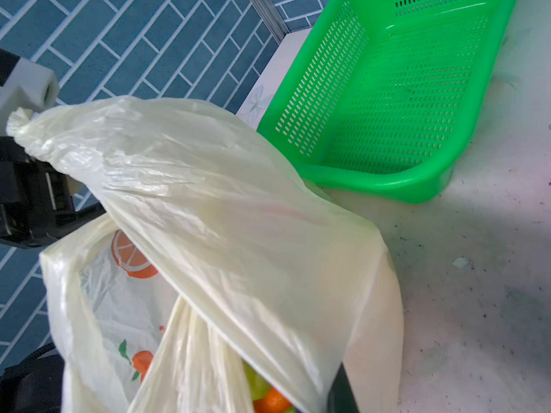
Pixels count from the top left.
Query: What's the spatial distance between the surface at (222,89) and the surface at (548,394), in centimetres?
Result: 76.9 cm.
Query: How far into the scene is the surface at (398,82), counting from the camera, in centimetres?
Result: 38.5 cm.
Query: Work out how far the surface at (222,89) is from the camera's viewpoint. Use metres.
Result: 0.728 m.
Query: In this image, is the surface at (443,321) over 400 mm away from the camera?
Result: No.
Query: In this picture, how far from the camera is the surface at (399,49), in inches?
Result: 16.5 in.
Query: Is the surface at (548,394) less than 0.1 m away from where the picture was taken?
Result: No.
